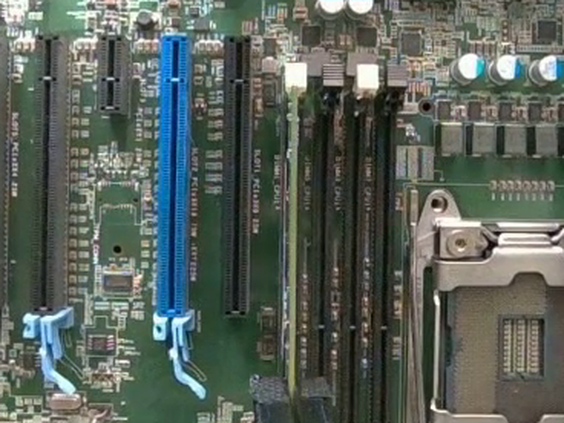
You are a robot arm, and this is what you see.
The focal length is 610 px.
<question>What's the depth of point (173,339) in this frame?
(1) 19.2 cm
(2) 81.7 cm
(3) 31.1 cm
(4) 50.4 cm</question>
<answer>1</answer>
<question>Please determine how far apart point (560,103) and point (264,342) are.
(1) 20.0 cm
(2) 48.3 cm
(3) 31.0 cm
(4) 12.8 cm</question>
<answer>4</answer>
<question>Where along the depth axis is point (261,203), counting from the camera?
(1) 38.2 cm
(2) 72.0 cm
(3) 20.3 cm</question>
<answer>3</answer>
<question>the depth at point (560,103)?
(1) 20.4 cm
(2) 11.1 cm</question>
<answer>1</answer>
<question>30 cm — is point (258,172) closer than that to the camera?
(1) No
(2) Yes</question>
<answer>2</answer>
<question>Could you estimate how far point (264,342) is from the camera?
(1) 30.9 cm
(2) 20.6 cm</question>
<answer>2</answer>
